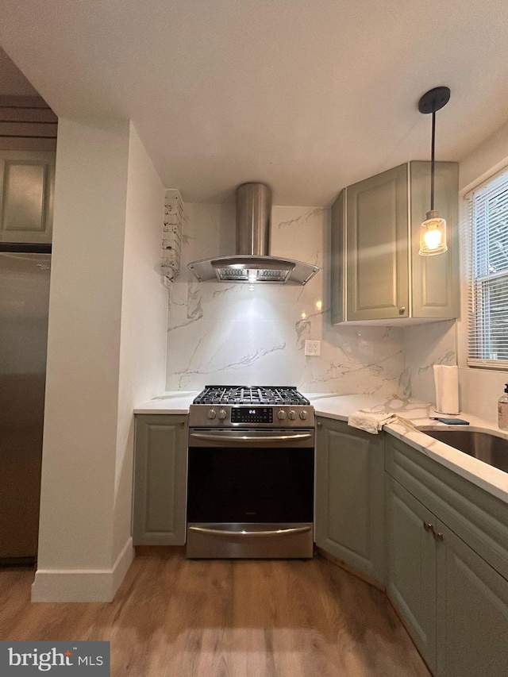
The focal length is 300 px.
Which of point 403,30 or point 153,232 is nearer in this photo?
point 403,30

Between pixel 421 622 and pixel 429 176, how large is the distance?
2.26 metres

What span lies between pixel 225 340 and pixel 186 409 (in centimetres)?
83

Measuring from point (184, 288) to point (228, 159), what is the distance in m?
1.00

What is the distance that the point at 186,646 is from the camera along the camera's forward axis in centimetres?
122

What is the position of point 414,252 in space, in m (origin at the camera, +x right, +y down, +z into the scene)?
(0.99, -0.53, 1.82)

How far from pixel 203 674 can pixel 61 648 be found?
1.93 ft

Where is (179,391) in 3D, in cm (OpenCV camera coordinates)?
(-60, 43, 237)

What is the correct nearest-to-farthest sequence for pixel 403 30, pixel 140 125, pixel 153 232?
1. pixel 403 30
2. pixel 140 125
3. pixel 153 232

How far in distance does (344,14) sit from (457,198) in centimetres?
129

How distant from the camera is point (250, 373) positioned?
2.43m

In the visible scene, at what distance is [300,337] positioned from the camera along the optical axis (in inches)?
96.9

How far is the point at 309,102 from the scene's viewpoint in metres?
1.42

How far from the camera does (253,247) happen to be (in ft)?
7.14

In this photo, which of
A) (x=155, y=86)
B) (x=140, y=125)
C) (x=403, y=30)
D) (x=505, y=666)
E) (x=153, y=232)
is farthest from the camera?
(x=153, y=232)

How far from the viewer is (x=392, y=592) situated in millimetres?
1372

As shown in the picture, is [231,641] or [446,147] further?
[446,147]

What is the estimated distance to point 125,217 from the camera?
5.05 ft

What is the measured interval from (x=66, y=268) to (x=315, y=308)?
1.77 meters

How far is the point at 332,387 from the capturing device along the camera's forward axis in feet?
8.00

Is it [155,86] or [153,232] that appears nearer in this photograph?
[155,86]

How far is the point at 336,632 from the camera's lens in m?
1.29

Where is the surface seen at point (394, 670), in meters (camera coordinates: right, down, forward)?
(0.54, 1.28, 1.13)
